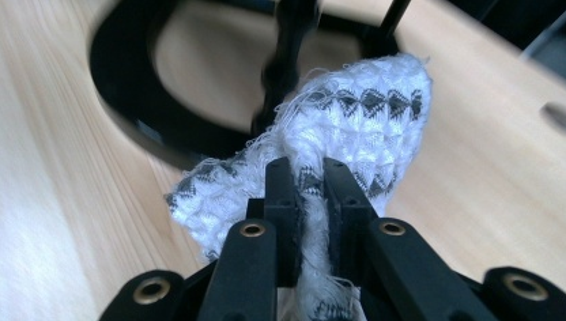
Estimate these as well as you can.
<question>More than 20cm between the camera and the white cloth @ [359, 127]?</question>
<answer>No.</answer>
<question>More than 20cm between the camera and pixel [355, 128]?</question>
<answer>No.</answer>
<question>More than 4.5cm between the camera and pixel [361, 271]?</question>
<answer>Yes.</answer>
